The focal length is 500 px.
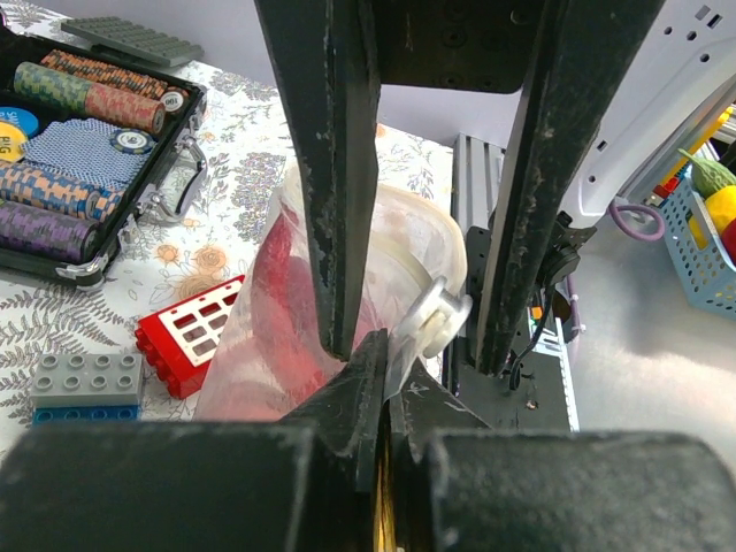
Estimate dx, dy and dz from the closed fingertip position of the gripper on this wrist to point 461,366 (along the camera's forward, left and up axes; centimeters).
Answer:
(32.8, -8.6, -6.8)

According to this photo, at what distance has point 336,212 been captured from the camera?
94mm

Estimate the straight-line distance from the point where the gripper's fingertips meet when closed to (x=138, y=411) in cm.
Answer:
28.2

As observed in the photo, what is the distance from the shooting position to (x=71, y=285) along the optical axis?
1.360 feet

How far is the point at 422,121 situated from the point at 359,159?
0.676 metres

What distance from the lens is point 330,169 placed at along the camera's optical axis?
3.57 inches

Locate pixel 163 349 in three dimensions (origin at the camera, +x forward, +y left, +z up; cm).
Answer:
(37.9, 15.3, -5.5)

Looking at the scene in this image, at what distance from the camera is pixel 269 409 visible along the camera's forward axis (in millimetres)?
199

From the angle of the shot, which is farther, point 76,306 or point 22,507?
point 76,306

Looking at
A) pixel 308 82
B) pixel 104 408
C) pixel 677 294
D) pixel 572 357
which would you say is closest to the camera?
pixel 308 82

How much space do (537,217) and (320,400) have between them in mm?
52

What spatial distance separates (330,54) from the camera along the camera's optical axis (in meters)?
0.085

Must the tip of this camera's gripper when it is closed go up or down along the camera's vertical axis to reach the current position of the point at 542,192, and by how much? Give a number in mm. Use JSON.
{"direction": "up", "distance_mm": 35}

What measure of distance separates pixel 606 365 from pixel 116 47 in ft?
2.248

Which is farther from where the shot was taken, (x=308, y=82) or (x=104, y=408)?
(x=104, y=408)

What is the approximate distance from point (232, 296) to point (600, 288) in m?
0.455

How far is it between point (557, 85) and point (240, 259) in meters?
0.443

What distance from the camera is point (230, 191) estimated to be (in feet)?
1.800

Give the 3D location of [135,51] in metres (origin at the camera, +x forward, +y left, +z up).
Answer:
(0.610, 0.281, 0.272)

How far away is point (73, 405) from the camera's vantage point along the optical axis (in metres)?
0.345

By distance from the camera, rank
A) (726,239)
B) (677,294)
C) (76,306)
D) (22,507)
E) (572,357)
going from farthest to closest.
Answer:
1. (677,294)
2. (726,239)
3. (572,357)
4. (76,306)
5. (22,507)

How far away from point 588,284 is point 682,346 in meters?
0.135

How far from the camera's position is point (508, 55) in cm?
12.1

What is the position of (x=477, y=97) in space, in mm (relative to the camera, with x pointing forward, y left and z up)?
(718, -162, 262)

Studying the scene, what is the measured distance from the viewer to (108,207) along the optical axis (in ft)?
1.428

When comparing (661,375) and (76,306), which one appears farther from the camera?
(661,375)

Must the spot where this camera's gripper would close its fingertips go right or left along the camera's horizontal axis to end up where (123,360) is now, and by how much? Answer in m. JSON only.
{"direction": "left", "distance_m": 0.178}
